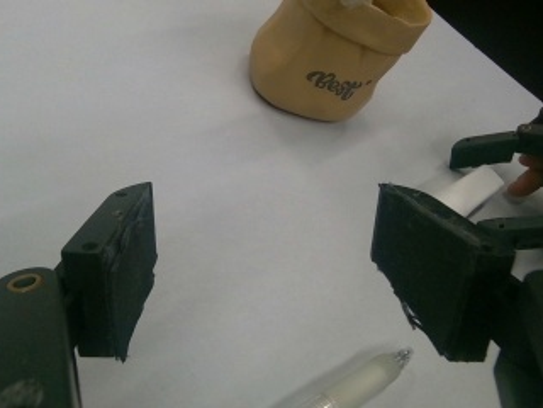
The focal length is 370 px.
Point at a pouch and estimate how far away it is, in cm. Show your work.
Position in the image: (331, 55)
Edges: (250, 61), (396, 61)
Apparent span = 396 - 250 = 146 px
Physical span ~ 8.5 cm
Distance from the camera = focal length * physical span / apparent span = 370 * 8.5 / 146 = 21.5 cm
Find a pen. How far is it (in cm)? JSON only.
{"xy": [352, 383], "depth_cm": 14.8}
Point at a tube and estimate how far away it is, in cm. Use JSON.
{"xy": [470, 189], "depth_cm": 23.1}
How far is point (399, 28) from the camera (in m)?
0.19
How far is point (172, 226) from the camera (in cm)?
16.6
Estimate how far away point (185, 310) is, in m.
0.15
